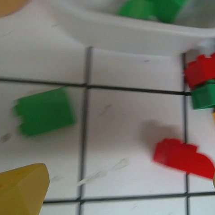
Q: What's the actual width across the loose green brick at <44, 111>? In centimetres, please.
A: Something like 4cm.
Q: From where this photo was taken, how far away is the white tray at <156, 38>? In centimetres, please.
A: Approximately 13cm.
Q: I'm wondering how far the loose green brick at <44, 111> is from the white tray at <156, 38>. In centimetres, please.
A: Somewhere around 10cm.
